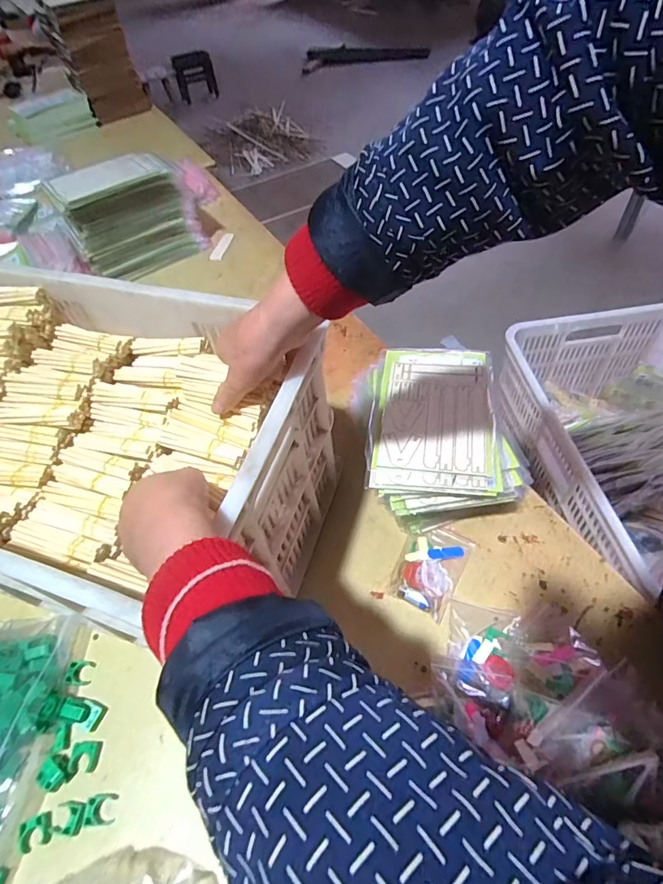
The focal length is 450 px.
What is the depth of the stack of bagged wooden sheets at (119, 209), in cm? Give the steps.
Edges: (72, 240), (209, 180)
Actual span: about 31.1 cm
Apparent span = sqrt((209 - 72)^2 + (240 - 180)^2) = 150 px
Distance = focal length * actual span / apparent span = 450 * 31.1 / 150 = 93.3 cm
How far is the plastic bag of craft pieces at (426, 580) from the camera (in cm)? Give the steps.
Edges: (446, 529), (412, 606)
Actual span: about 10.3 cm
Apparent span = sqrt((446 - 412)^2 + (606 - 529)^2) = 84 px
Distance = focal length * actual span / apparent span = 450 * 10.3 / 84 = 55.2 cm
